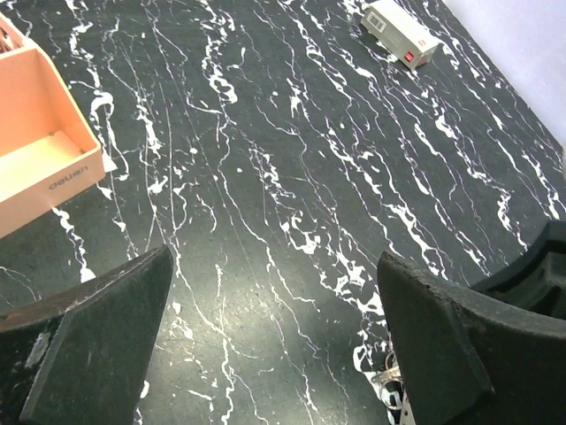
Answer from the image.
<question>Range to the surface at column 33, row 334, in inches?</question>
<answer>2.6 in</answer>
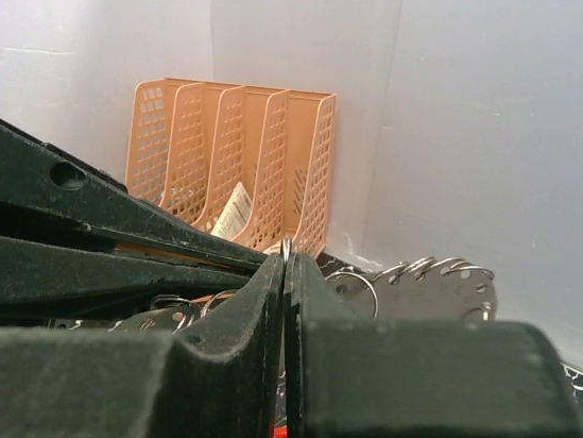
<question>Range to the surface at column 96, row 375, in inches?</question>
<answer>1.3 in</answer>
